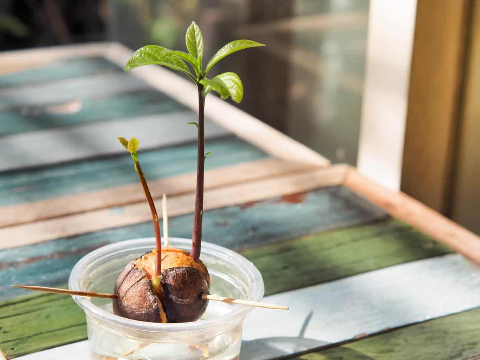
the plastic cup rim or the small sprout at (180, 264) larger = small sprout
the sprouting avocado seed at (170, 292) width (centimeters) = 4.0
